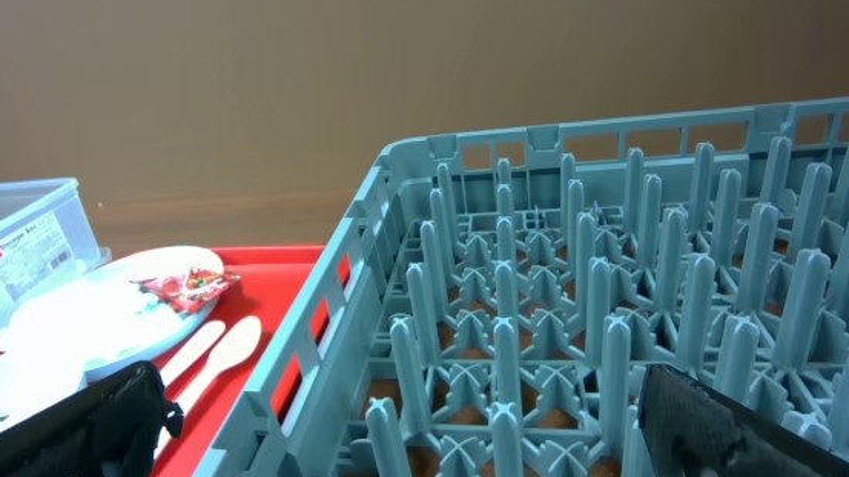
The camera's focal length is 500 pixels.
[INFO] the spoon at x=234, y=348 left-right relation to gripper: left
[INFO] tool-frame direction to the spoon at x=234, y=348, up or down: down
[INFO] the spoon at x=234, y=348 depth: 0.383 m
